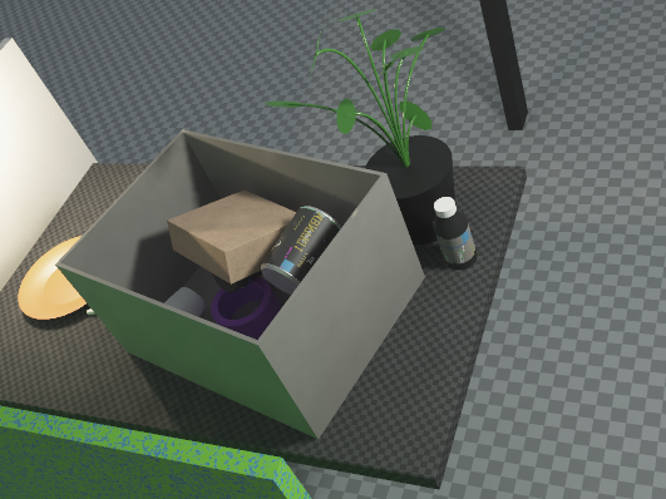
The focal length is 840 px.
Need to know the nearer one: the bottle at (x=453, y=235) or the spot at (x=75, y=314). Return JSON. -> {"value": "bottle at (x=453, y=235)"}
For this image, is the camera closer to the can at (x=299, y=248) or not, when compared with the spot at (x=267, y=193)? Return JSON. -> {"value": true}
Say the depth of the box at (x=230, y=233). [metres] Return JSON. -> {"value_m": 1.21}
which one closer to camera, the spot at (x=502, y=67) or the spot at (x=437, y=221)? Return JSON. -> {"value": "spot at (x=437, y=221)"}
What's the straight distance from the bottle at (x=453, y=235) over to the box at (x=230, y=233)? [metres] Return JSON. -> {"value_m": 0.32}
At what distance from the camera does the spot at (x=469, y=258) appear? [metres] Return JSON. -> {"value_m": 1.26}
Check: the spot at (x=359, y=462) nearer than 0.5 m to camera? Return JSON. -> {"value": false}
